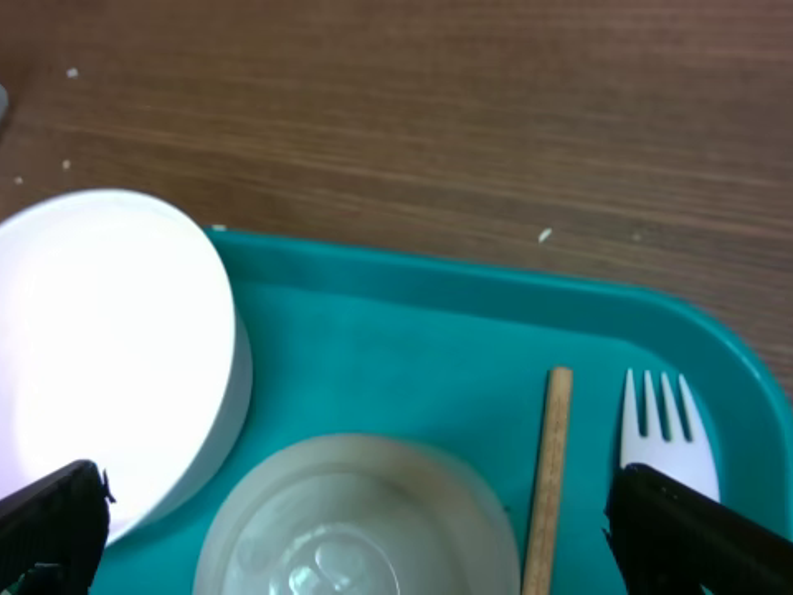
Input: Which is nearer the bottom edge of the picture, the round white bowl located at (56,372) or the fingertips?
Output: The fingertips.
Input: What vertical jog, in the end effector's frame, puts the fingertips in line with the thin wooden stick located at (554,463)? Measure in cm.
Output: Down 4.9 cm.
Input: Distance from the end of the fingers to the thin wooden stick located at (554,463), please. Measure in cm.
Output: 10.1 cm.
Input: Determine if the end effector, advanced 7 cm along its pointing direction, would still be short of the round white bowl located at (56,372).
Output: Yes.
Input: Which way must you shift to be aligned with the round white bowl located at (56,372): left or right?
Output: Left.
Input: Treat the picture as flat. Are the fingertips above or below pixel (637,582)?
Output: Above.
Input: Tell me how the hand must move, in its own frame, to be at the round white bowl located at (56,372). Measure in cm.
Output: Left 11.7 cm; down 4.2 cm; forward 10.3 cm.
